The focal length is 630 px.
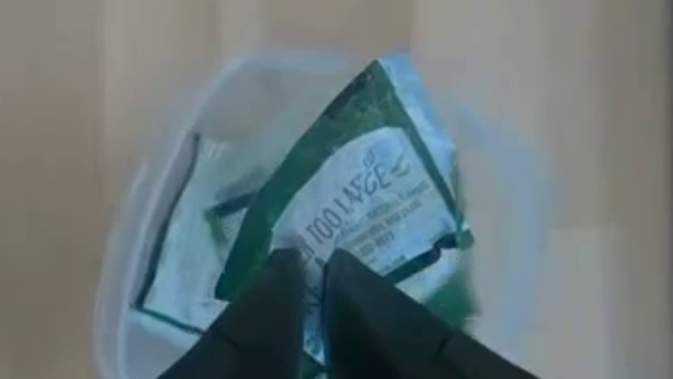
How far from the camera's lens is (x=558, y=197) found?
214 mm

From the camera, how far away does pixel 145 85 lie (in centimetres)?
16.4

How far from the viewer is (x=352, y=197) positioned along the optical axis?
127mm

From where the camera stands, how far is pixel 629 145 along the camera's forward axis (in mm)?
225

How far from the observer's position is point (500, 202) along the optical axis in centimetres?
20.6

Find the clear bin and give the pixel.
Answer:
(127, 256)

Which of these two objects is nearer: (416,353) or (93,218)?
(416,353)

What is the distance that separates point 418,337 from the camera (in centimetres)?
7.4

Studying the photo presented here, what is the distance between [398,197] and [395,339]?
5.9 centimetres

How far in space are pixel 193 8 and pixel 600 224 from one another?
149 millimetres

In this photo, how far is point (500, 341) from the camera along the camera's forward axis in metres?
0.206

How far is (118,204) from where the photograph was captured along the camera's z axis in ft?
0.529

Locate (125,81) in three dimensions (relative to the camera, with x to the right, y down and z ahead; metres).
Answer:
(-0.057, -0.029, 0.162)

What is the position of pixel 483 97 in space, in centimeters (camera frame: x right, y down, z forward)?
(4.5, -2.9, 20.4)

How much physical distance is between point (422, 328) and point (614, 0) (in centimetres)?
18.5

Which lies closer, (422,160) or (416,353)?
(416,353)

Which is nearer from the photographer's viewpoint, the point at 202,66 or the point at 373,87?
the point at 373,87

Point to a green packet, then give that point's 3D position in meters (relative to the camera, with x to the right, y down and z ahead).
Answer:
(366, 199), at (0.005, 0.002, 0.128)

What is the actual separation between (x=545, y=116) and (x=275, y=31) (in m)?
0.093
